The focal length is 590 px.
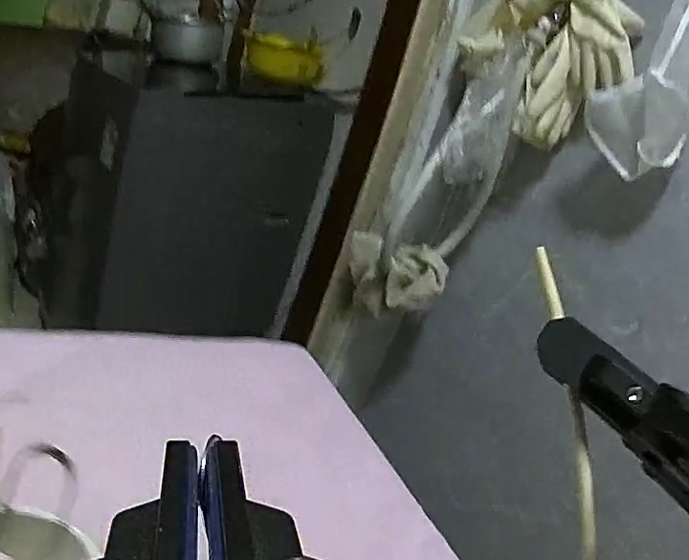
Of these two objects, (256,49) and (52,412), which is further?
(256,49)

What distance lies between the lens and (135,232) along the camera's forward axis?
1156 mm

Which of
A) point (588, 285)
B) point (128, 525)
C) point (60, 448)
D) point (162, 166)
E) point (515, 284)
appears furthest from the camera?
point (162, 166)

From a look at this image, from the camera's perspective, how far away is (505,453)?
915 mm

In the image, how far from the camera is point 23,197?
1.580m

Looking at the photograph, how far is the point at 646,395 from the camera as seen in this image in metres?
0.149

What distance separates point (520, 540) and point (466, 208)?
1.774 ft

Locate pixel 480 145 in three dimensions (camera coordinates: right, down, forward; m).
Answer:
(0.208, -0.195, 0.845)

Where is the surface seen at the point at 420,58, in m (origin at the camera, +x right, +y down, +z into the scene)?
(0.138, -0.358, 0.922)

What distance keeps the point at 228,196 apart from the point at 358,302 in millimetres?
436

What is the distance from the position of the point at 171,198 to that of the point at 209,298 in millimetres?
286

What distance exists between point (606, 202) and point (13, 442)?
0.785m

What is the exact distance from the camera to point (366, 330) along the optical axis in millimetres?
1112

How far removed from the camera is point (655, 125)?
65.8 cm

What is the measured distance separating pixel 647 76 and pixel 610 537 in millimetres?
609

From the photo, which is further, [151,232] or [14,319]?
[14,319]

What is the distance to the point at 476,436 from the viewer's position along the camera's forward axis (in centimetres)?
96.7

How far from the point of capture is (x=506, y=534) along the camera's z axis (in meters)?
0.890

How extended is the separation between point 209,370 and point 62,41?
1551 mm

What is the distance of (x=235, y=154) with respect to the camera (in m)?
1.212

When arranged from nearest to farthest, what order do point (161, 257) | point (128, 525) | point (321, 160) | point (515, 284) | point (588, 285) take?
point (128, 525) < point (588, 285) < point (515, 284) < point (161, 257) < point (321, 160)

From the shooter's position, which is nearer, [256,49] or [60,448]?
[60,448]

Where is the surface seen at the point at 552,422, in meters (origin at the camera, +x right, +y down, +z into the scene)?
(0.327, 0.208, 0.848)
